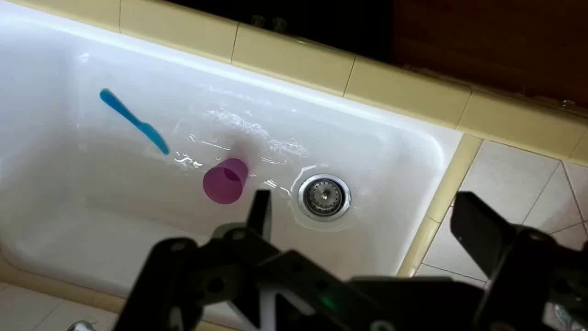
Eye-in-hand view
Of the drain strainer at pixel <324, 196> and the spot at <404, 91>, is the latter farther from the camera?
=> no
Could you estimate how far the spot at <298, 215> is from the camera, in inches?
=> ~29.2 inches
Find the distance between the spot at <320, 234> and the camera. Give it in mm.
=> ~753 millimeters
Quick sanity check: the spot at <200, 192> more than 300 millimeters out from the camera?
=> yes
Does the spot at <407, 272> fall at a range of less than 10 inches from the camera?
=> no
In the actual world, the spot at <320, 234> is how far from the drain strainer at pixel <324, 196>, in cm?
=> ~9.2 centimeters
